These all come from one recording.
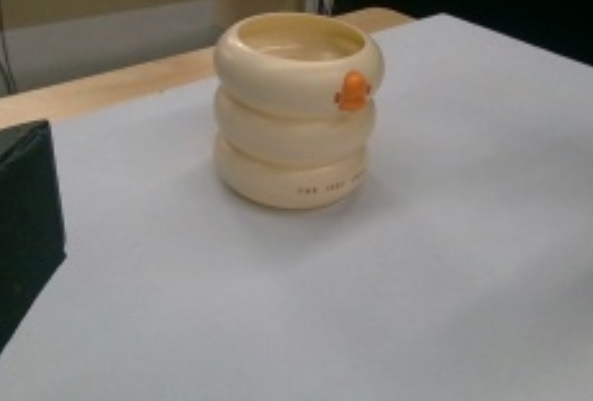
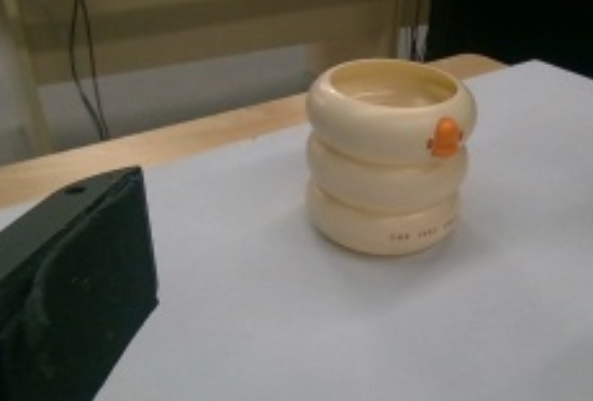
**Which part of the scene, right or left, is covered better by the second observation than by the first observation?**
Left.

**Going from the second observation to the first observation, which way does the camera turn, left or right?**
Right.

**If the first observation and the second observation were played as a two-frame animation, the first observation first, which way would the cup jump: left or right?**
Right.

